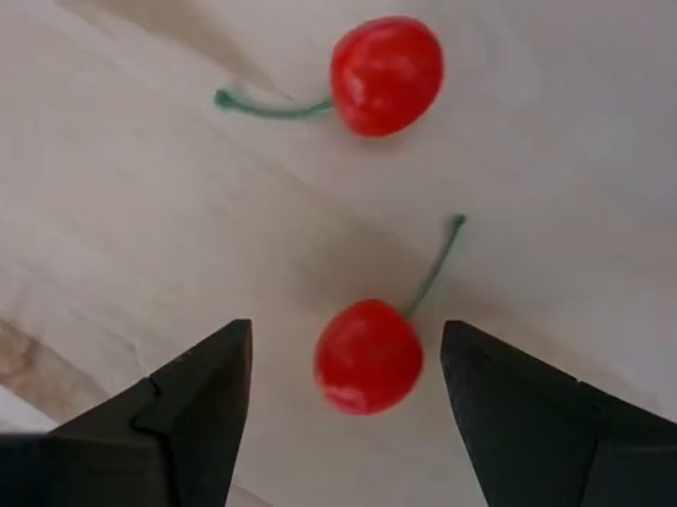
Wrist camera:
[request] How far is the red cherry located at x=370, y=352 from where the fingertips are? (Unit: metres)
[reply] Approximately 0.011 metres
